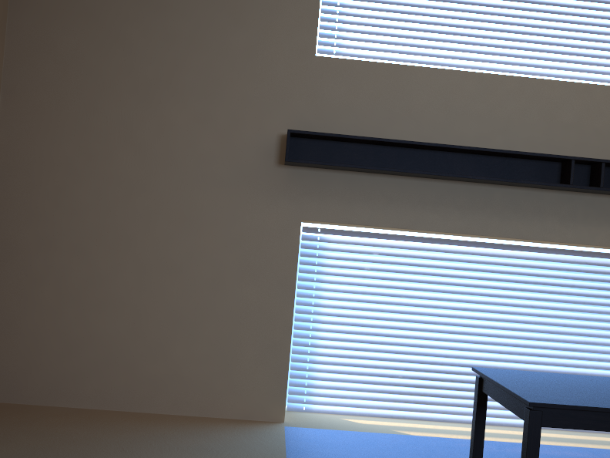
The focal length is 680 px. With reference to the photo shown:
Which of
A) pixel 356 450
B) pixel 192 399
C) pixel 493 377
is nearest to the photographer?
pixel 493 377

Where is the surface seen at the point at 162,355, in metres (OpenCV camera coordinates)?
(-0.97, 0.86, 4.65)

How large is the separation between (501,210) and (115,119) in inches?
108

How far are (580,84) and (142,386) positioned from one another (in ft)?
12.2

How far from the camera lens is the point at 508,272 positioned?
16.8 ft

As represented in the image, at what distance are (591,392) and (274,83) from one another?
2790mm

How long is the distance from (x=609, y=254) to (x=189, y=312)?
317cm

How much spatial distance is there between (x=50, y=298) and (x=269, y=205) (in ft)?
5.25

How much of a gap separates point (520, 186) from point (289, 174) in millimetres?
1624

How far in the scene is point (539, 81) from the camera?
15.8 ft

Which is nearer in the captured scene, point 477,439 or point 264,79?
point 477,439

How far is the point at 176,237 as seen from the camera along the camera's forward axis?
15.3 feet

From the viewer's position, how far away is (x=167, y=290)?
4.66 m

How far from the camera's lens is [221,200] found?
15.4 ft

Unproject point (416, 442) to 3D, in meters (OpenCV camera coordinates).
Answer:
(0.73, 1.40, 4.43)

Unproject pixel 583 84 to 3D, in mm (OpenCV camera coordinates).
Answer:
(1968, -1020, 4820)

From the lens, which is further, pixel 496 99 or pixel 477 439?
pixel 496 99

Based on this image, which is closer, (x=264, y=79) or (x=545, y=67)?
(x=264, y=79)

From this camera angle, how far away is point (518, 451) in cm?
442

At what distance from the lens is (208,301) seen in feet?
15.3

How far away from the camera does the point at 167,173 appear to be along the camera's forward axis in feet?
15.3

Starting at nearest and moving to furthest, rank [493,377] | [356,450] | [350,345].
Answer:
[493,377], [356,450], [350,345]

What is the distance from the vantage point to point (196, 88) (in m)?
4.70
